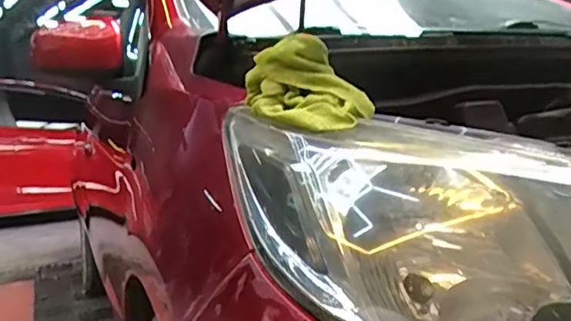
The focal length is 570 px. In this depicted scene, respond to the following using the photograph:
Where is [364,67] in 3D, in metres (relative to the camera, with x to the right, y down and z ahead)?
(0.131, -0.155, 0.949)

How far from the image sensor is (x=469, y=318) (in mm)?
568

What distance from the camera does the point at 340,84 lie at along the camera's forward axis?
0.551m

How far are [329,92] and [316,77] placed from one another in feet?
0.063

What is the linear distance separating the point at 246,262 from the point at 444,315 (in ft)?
0.682

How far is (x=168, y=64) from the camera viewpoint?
1.215 m

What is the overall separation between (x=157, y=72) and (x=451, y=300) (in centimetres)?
84.6

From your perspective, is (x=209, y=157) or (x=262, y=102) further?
(x=209, y=157)

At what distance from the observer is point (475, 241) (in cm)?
58.2

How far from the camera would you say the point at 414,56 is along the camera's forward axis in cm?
99.0

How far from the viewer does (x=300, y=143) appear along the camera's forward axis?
0.498m

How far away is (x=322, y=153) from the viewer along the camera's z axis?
19.70 inches

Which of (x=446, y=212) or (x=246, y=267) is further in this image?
(x=446, y=212)

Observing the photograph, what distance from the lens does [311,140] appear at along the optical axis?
1.634ft

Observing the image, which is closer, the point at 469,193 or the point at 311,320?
the point at 311,320

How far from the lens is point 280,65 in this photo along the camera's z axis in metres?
0.553

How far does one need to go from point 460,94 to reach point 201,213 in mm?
684

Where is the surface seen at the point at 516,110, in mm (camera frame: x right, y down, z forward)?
(414, -90, 1022)

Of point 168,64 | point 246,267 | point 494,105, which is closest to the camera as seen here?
point 246,267

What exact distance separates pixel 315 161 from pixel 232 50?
567mm

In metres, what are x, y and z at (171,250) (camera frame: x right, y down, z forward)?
(-0.289, 0.230, 1.451)

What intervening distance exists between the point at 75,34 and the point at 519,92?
3.633ft

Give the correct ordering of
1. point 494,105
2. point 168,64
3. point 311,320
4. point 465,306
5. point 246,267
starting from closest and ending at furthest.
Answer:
point 311,320
point 246,267
point 465,306
point 494,105
point 168,64
